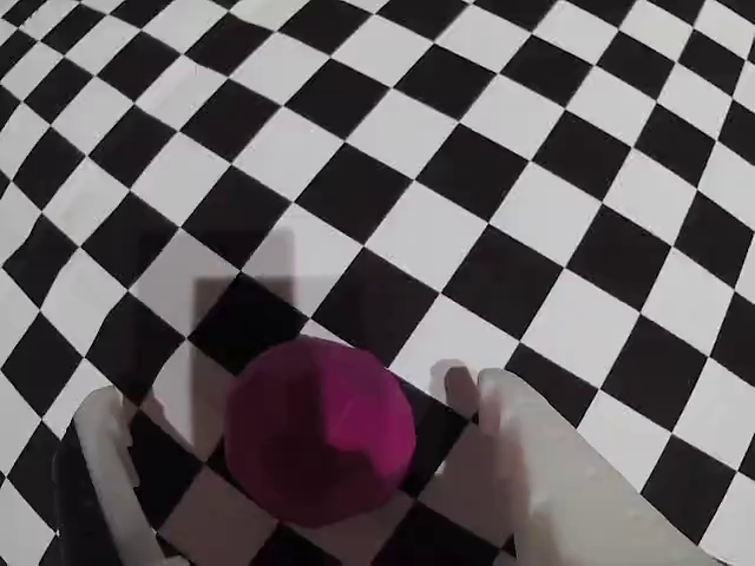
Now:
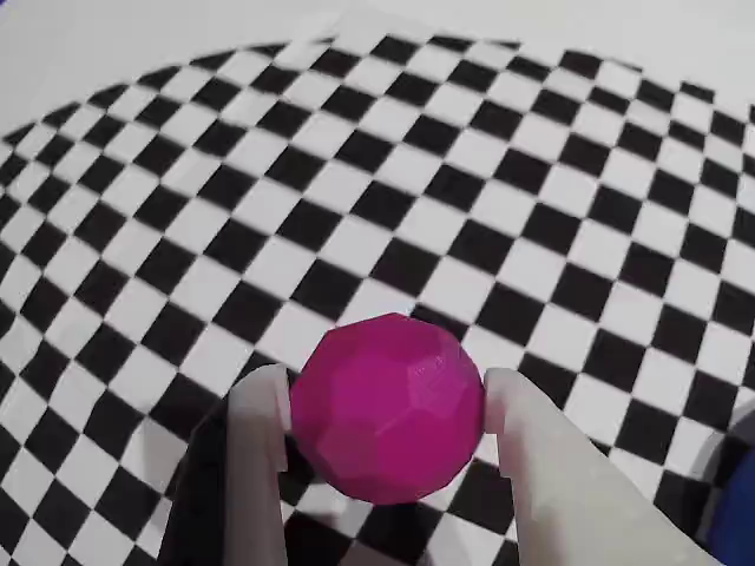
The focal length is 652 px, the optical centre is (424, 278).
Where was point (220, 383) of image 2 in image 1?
[302, 298]
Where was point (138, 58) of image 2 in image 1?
out of view
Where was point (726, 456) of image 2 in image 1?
out of view
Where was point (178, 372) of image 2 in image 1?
[237, 275]
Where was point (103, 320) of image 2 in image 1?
[128, 191]
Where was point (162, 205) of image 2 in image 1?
[231, 38]
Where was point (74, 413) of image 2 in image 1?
[74, 329]
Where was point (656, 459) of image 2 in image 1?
out of view
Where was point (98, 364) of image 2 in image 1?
[115, 258]
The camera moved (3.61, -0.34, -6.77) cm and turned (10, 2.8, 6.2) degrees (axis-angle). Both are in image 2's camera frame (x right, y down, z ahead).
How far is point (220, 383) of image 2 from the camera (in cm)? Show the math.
Same point in image 1: (302, 298)
Lens distortion: too large to triangulate
Depth ≈ 20.3 cm
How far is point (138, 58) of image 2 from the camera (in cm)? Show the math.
Same point in image 1: out of view, so can't triangulate
Depth ≈ 29.0 cm
